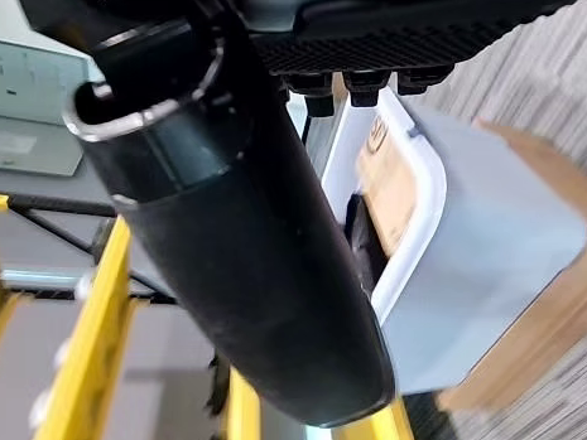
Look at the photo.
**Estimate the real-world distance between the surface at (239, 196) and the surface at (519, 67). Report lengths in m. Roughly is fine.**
0.85 metres

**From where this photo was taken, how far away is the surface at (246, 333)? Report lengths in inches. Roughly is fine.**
3 inches

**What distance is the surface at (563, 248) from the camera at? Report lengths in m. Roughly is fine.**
0.46 metres

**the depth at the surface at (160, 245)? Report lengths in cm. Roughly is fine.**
6 centimetres

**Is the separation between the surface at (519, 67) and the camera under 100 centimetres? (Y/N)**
Y

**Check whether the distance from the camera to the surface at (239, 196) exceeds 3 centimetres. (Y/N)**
Y

